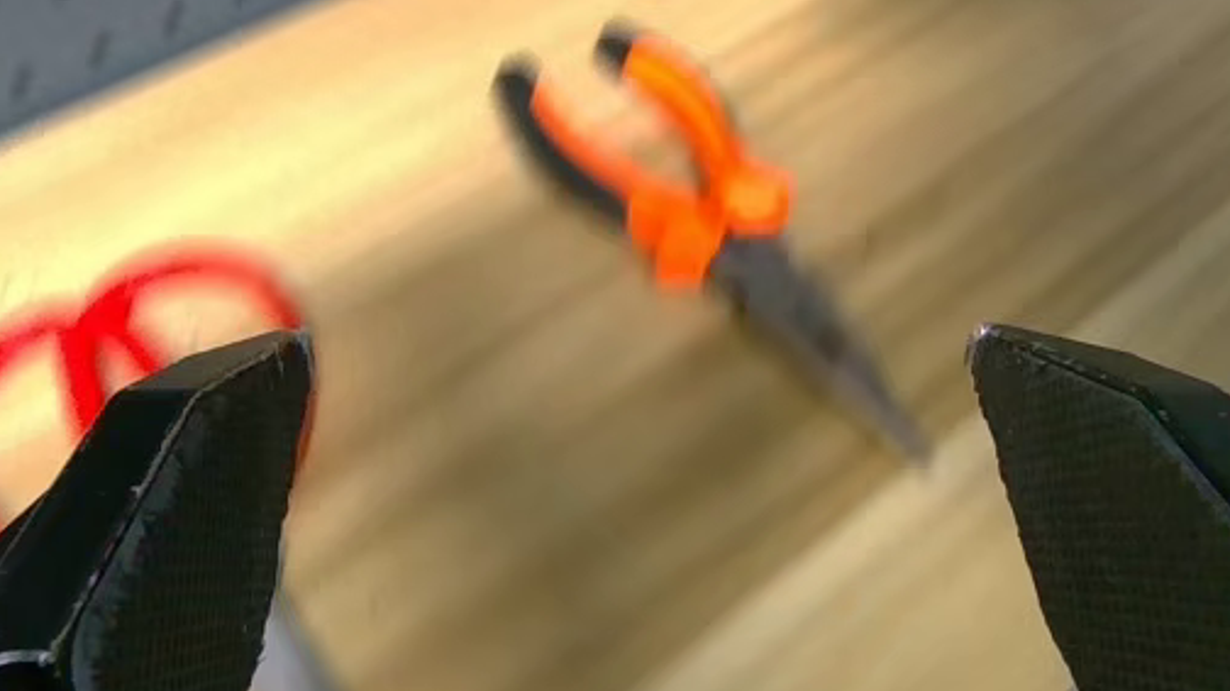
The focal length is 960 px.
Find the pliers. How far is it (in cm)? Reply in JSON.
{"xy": [713, 235], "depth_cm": 25.7}
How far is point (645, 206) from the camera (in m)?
0.265
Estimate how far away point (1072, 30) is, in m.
0.328
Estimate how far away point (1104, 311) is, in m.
0.261
